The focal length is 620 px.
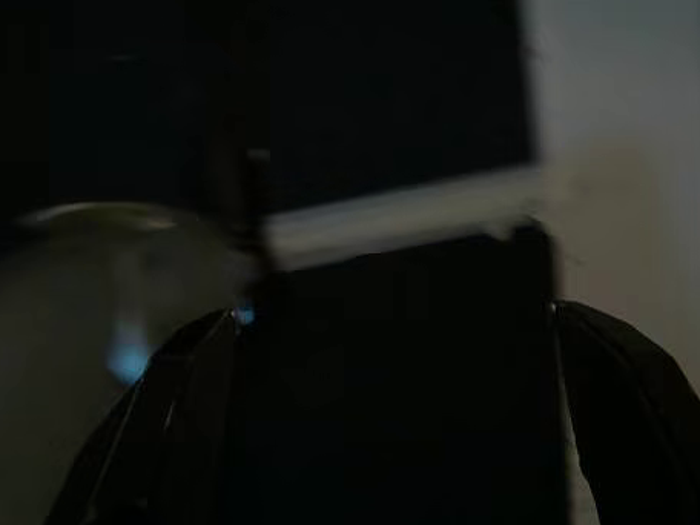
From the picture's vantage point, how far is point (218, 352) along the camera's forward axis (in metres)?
0.102

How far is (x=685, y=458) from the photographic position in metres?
0.072

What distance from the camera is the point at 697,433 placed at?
0.075 meters

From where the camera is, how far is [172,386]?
3.33 inches

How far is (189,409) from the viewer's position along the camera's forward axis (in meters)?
0.084

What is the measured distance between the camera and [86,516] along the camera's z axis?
0.221 feet

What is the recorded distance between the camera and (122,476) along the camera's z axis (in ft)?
0.233

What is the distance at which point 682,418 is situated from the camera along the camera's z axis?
0.076 m
